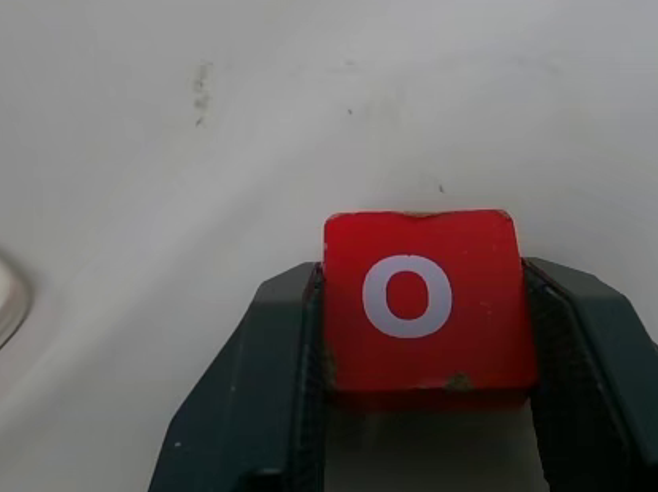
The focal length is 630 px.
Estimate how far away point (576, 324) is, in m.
0.072
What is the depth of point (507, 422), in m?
0.094
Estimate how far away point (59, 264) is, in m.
0.103
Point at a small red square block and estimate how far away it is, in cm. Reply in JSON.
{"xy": [426, 327], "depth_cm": 8.7}
